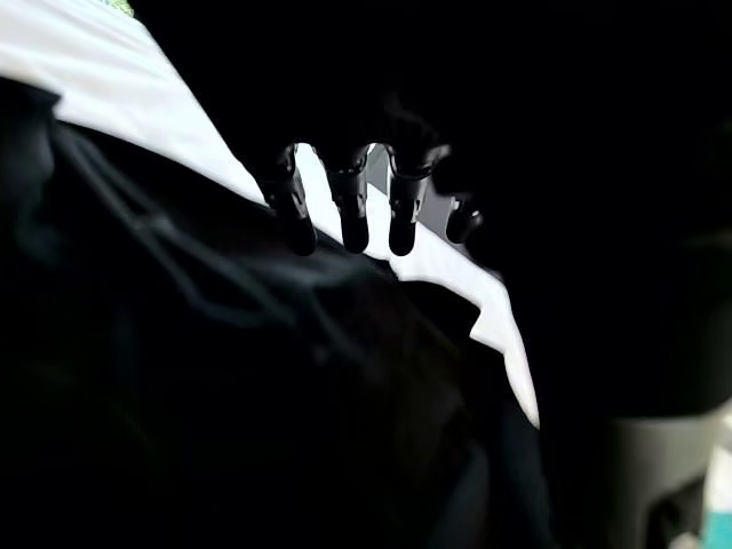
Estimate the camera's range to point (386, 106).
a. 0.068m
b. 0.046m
a.
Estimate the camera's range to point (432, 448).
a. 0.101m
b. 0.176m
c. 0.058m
b.
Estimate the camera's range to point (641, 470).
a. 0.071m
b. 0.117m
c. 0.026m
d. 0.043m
a.
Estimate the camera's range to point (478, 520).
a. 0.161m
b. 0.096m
a.
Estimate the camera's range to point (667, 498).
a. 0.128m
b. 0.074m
b.
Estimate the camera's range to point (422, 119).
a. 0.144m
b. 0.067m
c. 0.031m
b.
